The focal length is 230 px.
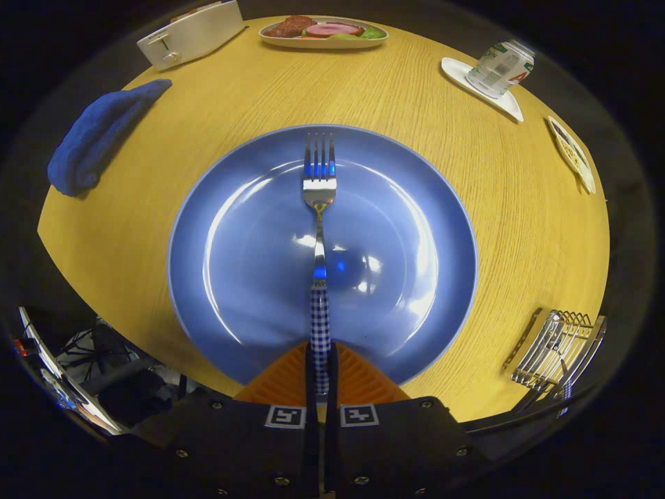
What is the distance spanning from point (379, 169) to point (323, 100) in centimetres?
10.9

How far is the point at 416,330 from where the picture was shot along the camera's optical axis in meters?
0.145

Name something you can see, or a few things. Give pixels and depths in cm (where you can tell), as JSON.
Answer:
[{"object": "fork", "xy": [318, 229], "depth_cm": 14.7}, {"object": "can", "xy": [501, 66]}, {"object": "blue plate", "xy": [235, 277], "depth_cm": 14.7}, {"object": "wire cutlery holder", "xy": [557, 350]}]

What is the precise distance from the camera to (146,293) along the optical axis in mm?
148

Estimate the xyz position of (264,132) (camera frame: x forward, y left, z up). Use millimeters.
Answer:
(165, 57, 116)

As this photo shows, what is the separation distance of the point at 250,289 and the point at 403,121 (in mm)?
211

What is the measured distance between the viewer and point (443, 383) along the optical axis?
15.6 cm

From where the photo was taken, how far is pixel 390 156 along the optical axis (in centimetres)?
13.9

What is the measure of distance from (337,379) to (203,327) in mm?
100

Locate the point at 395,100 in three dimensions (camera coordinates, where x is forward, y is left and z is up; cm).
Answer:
(17.6, -6.6, 17.5)

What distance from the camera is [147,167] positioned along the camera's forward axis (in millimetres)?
160

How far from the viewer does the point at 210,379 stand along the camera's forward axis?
144 millimetres

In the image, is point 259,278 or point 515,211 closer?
point 259,278

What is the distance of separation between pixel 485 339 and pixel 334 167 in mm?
214

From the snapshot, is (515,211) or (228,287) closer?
(228,287)

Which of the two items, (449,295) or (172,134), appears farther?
(172,134)

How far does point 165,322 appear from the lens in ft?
0.478

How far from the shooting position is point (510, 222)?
0.564 feet
